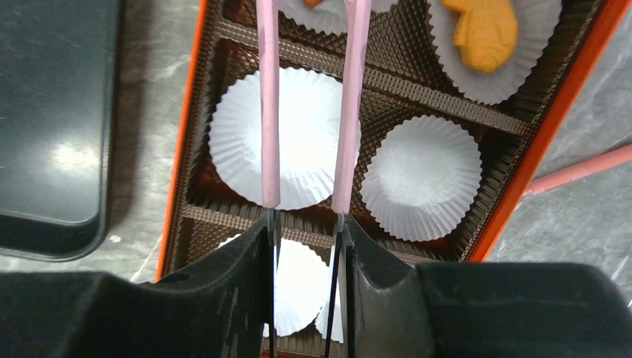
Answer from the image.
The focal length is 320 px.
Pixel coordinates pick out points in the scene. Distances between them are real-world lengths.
The spot at pixel [339, 27] and the spot at pixel [247, 124] sit about 82mm from each other.
Taking the spot at pixel [339, 27] as the reference, the spot at pixel [143, 192] is farther away by 54mm.
As far as I can tell, the spot at pixel [488, 58] is 197mm from the camera.
From where the picture was taken, the spot at pixel [36, 165] is about 218mm away.
